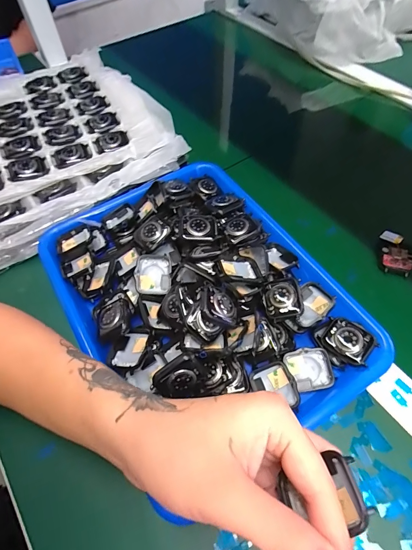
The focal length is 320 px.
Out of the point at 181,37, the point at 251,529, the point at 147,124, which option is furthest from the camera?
the point at 181,37

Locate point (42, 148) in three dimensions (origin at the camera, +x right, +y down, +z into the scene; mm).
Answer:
(-217, -168, 428)

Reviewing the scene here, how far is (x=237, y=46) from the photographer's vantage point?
2.601 feet

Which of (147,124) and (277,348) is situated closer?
(277,348)

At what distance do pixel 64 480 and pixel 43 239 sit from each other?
252mm

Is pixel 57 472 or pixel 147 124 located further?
pixel 147 124

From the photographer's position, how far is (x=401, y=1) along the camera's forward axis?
59.7 cm

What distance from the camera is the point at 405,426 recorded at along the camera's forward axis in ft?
0.941

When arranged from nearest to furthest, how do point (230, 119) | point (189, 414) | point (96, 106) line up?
point (189, 414) → point (96, 106) → point (230, 119)

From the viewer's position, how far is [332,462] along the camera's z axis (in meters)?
0.179

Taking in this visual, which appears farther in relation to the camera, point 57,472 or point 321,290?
point 321,290

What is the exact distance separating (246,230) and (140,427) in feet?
0.781

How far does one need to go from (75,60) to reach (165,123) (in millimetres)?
247

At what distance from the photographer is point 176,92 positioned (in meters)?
0.876

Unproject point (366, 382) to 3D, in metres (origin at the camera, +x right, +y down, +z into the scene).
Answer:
(0.142, 0.095, 0.284)

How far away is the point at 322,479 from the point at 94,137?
1.476 feet

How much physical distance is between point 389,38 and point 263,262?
59.6 centimetres

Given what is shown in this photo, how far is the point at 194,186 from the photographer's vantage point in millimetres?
413

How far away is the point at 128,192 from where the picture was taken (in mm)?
411

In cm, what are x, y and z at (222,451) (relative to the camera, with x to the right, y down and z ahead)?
(0.8, 8.5, 15.6)

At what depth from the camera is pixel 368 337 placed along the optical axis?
300mm

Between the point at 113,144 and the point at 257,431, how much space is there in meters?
0.389

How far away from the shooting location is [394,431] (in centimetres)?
28.6
